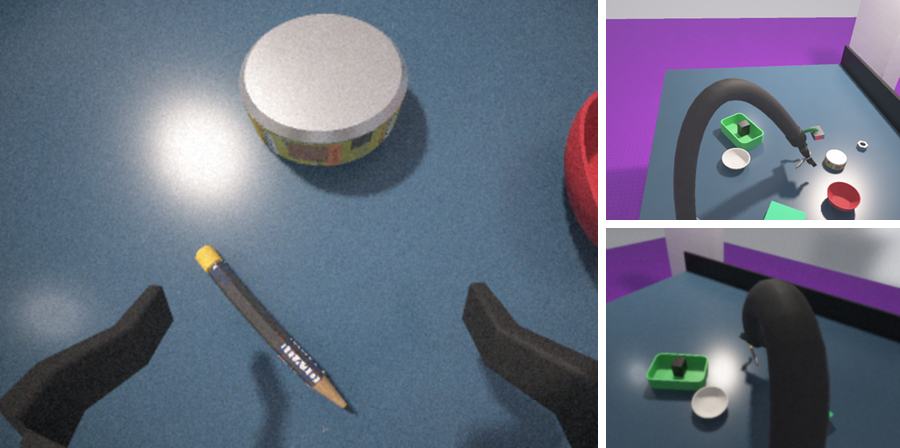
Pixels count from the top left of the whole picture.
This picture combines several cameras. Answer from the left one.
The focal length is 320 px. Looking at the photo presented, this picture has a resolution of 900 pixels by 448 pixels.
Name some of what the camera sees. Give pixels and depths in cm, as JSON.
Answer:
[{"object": "pencil", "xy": [267, 326], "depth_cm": 14.6}, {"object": "can", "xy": [323, 88], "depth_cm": 14.1}]

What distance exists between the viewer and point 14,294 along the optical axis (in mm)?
177

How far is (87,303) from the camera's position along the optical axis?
16.8 centimetres

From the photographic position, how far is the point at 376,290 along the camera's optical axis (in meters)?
0.153

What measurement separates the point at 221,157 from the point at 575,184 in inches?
7.55

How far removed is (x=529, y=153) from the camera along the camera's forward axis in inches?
6.28

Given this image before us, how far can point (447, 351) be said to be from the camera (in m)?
0.143

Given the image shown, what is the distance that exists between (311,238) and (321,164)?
38 mm

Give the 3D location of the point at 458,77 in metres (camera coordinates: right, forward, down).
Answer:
(0.098, 0.175, -0.095)

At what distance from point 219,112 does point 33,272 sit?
174mm

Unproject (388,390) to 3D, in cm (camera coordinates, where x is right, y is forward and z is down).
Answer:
(4.2, 14.2, 8.3)

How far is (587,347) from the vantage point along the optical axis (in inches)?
5.11

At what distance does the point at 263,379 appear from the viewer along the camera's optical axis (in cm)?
15.0

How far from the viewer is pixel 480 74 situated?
0.570 feet

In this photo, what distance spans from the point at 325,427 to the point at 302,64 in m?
0.181
